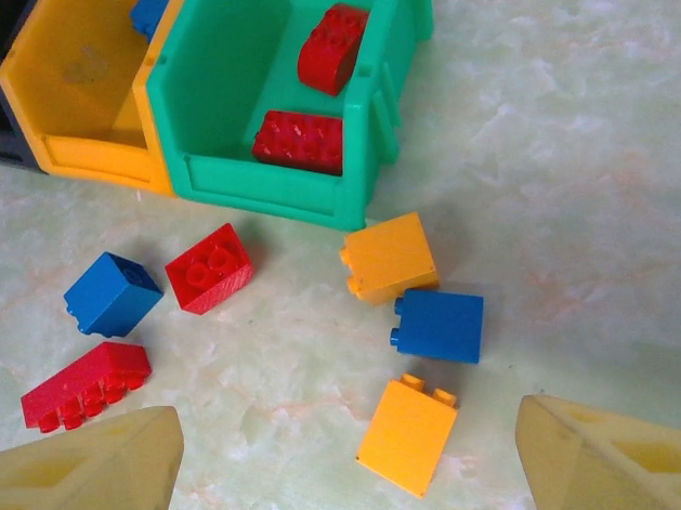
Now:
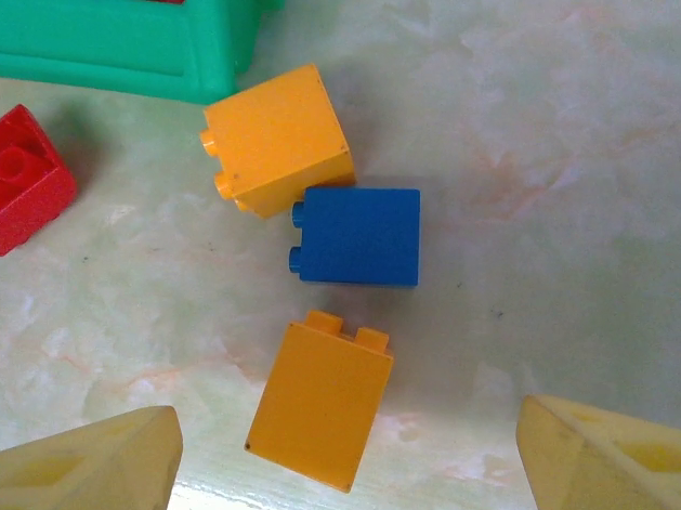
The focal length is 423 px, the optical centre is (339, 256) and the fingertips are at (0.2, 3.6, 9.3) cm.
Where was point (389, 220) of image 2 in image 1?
[460, 316]
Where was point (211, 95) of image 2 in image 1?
[349, 227]
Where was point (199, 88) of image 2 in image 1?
[343, 223]
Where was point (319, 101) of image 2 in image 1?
[418, 237]
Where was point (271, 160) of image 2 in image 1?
[385, 273]
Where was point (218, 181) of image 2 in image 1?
[349, 282]
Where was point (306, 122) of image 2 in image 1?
[409, 250]
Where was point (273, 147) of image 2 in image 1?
[387, 264]
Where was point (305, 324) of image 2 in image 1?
[400, 382]
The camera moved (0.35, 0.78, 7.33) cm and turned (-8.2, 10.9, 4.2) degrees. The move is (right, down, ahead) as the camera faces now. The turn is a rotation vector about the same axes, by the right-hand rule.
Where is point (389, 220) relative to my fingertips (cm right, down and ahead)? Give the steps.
In image 1: (460, 316)
Lens distortion: small
Without the rotation = (460, 316) rotated by (8.2, -10.9, -4.2) degrees = (377, 248)
Disparity in y = 248 - 220 = 28 px
Pixels from centre = 248 - 256 = -8 px
Depth = (focal length * move down - pixels from centre * move ahead) / disparity = (423 * 0.78 - (-8) * 7.33) / 28 = (329.94 - (-58.64)) / 28 = 388.58 / 28 = 13.9 cm
Right of the camera = (x - centre x) * depth / focal length = (389 - 339) * 13.9 / 423 = 1.6 cm
Down from the camera = (y - centre y) * depth / focal length = (220 - 256) * 13.9 / 423 = -1.2 cm
From the fingertips = (right, down, depth) - fingertips = (1.6, -1.2, 13.9) - (0.2, 3.6, 9.3) = (1.4, -4.8, 4.6) cm
Between the fingers? no
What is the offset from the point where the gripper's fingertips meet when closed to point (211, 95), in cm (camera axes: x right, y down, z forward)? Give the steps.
In image 1: (349, 227)
Lens distortion: small
Without the rotation = (349, 227) rotated by (8.2, -10.9, -4.2) degrees = (263, 166)
Disparity in y = 166 - 95 = 71 px
Pixels from centre = 166 - 256 = -90 px
Depth = (focal length * move down - pixels from centre * move ahead) / disparity = (423 * 0.78 - (-90) * 7.33) / 71 = (329.94 - (-659.7)) / 71 = 989.64 / 71 = 13.9 cm
Right of the camera = (x - centre x) * depth / focal length = (211 - 339) * 13.9 / 423 = -4.2 cm
Down from the camera = (y - centre y) * depth / focal length = (95 - 256) * 13.9 / 423 = -5.3 cm
From the fingertips = (right, down, depth) - fingertips = (-4.2, -5.3, 13.9) - (0.2, 3.6, 9.3) = (-4.4, -8.9, 4.6) cm
Between the fingers? no
